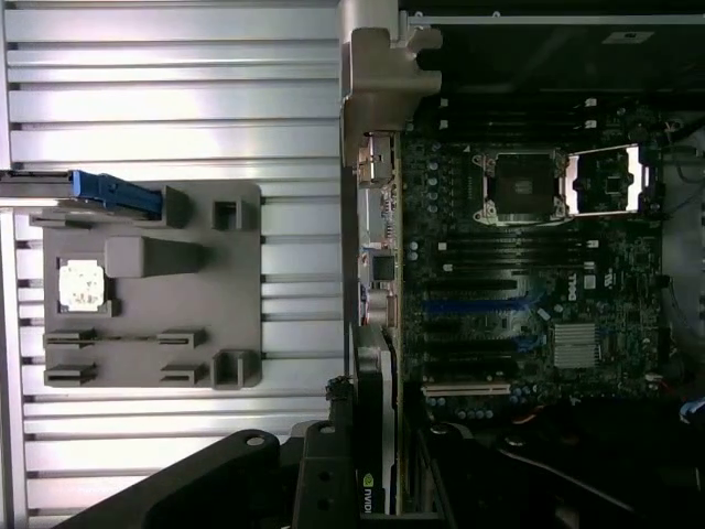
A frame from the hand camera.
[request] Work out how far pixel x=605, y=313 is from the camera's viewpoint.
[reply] 437 millimetres
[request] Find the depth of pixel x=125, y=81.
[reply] 438 millimetres
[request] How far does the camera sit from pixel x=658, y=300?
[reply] 439 millimetres
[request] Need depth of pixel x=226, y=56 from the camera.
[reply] 437 millimetres
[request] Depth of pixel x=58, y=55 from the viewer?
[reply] 436 millimetres
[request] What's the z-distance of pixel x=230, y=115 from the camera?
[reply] 440 millimetres
